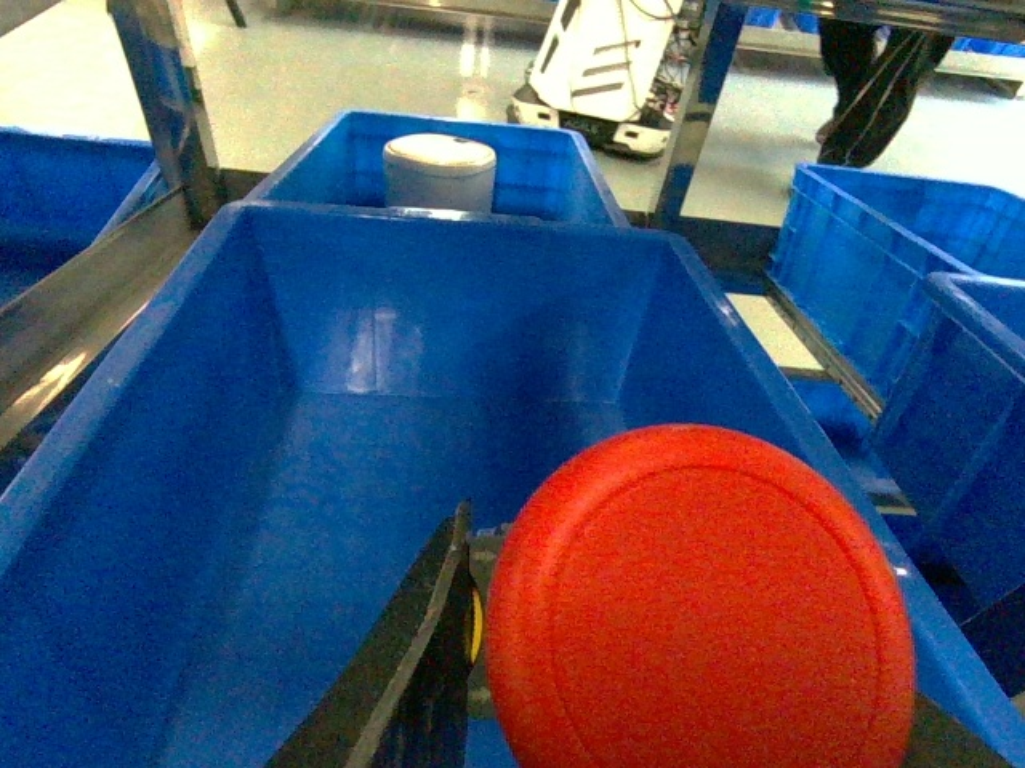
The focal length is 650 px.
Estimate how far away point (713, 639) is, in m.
0.060
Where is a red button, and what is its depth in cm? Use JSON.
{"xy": [700, 616], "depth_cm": 6.0}
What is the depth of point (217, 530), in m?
0.420
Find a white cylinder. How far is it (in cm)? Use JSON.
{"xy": [441, 170], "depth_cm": 80.0}
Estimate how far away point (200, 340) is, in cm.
39.2
